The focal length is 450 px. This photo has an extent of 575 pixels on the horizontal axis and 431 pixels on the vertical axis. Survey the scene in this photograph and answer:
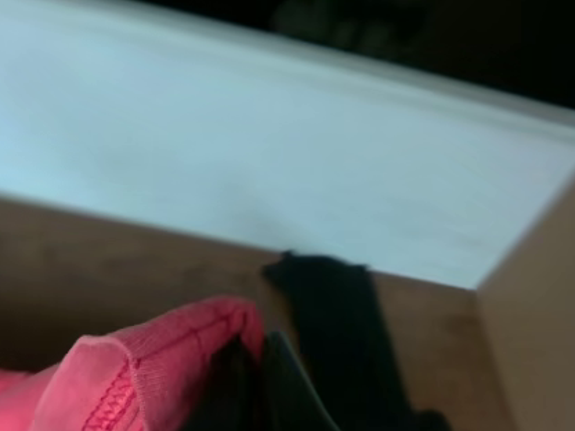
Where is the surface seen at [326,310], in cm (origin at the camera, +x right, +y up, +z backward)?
(6.5, -15.9, -77.0)

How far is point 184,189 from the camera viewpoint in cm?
75.3

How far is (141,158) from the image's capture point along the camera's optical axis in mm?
706

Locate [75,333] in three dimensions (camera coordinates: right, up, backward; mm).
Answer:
(-313, -175, -641)

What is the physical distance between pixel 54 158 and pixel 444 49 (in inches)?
24.34

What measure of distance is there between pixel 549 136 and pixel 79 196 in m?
0.76

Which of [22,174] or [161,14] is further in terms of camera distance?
[22,174]

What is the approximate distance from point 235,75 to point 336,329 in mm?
431

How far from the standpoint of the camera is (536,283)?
2.487 feet

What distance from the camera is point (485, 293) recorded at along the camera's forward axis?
88.5 cm

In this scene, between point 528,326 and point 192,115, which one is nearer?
point 192,115

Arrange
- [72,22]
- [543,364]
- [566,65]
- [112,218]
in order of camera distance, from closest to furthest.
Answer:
[72,22] → [566,65] → [543,364] → [112,218]

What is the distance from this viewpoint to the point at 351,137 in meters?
0.68

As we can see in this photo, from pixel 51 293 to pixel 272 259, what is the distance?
0.38m

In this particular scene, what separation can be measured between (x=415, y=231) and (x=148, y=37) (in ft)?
1.77

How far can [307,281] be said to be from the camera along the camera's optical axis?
804 millimetres

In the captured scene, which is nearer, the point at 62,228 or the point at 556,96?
the point at 556,96

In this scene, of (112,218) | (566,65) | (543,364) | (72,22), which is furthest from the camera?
(112,218)

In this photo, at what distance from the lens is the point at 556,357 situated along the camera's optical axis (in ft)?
2.28

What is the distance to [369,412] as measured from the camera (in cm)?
66.3

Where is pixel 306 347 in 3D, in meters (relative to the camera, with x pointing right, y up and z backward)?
(0.028, -0.211, -0.729)

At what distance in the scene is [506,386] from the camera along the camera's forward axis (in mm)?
783

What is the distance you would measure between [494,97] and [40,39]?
2.076 feet
